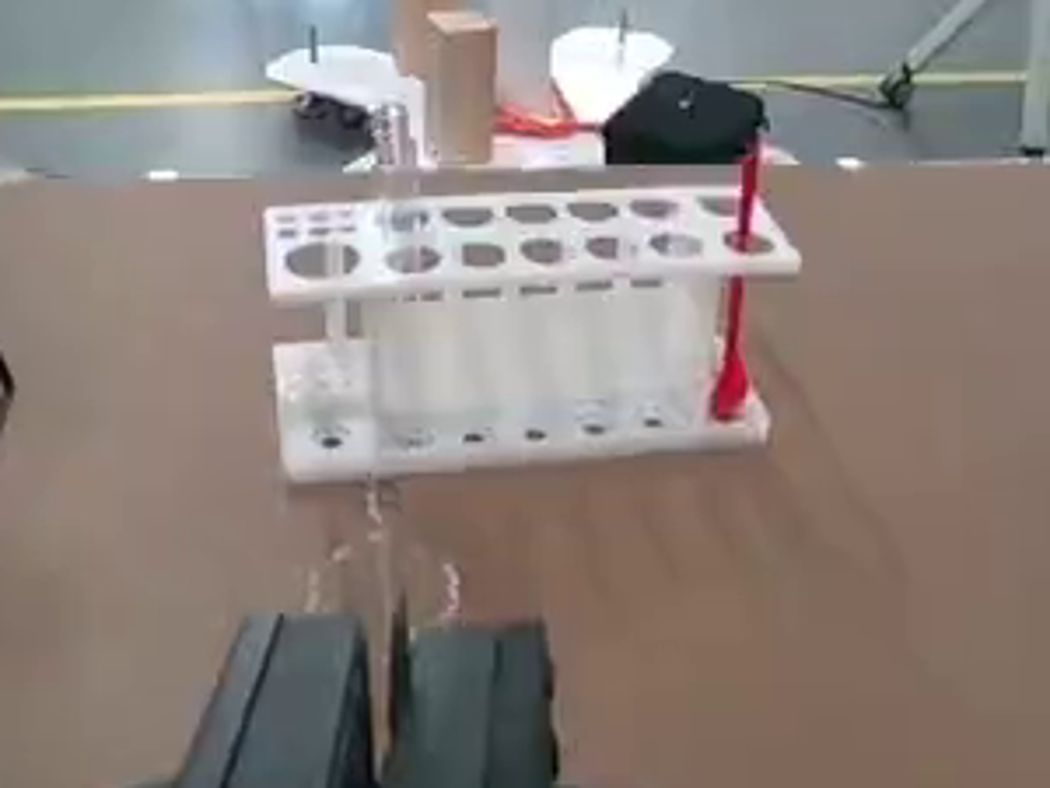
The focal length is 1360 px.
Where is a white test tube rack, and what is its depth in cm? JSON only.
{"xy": [502, 327], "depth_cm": 58.8}
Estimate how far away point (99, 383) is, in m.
0.64
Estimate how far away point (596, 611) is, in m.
0.52
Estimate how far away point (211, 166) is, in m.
2.58
